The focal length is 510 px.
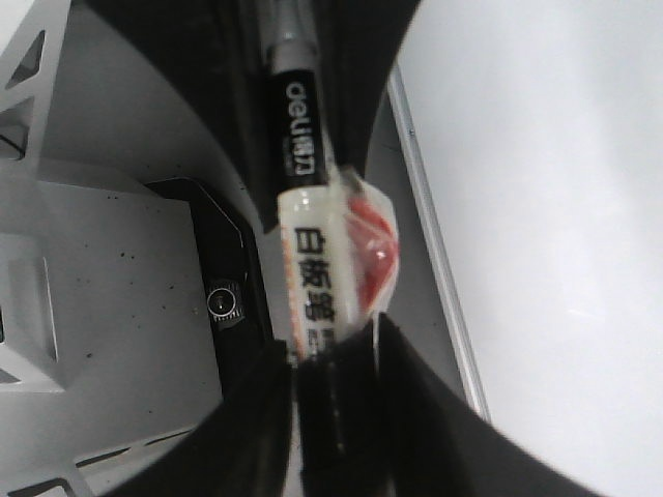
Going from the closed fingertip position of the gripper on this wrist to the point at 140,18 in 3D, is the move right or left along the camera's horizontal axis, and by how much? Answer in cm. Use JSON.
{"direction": "left", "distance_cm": 3.4}

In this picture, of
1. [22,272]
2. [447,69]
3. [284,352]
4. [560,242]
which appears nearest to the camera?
[284,352]

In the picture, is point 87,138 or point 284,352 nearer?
point 284,352

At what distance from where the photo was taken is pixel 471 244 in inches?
14.87

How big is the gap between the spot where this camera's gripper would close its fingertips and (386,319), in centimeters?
1.7

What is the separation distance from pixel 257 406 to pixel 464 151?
32.3cm

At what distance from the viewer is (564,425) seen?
0.34 m

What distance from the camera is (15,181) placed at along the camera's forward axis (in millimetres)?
480

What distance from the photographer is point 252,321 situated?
85.8 centimetres

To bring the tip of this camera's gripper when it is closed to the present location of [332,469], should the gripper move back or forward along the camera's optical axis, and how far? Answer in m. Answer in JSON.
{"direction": "back", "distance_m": 0.022}

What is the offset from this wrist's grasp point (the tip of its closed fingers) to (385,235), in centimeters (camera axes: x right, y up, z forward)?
(1.2, 3.2, 0.6)

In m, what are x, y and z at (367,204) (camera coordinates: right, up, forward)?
(0.008, 0.008, 0.122)

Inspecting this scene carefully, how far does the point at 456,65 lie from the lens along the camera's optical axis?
1.221 feet

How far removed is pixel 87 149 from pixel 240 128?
99.7 centimetres

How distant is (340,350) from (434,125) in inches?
12.52

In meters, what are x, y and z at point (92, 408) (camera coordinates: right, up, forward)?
(-0.243, -0.171, 0.512)

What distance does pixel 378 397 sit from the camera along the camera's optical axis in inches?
4.09

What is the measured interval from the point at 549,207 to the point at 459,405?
27.3 centimetres

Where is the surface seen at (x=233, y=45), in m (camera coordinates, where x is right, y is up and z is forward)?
(-0.018, 0.035, 0.093)

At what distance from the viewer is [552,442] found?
34.4cm

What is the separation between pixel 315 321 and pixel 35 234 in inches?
18.69

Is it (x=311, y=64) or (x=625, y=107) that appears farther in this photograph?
(x=625, y=107)

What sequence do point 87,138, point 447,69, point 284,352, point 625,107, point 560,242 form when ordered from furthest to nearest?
point 87,138, point 447,69, point 560,242, point 625,107, point 284,352

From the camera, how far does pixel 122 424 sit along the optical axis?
1.801 ft

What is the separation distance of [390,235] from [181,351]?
635mm

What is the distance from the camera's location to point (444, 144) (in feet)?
1.27

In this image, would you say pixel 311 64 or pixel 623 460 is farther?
pixel 623 460
